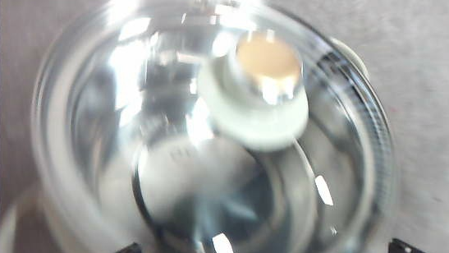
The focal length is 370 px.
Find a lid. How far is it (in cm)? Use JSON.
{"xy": [289, 179], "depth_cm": 36.9}
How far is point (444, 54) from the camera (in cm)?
62.4
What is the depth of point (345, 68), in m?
0.315
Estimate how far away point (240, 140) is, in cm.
21.8
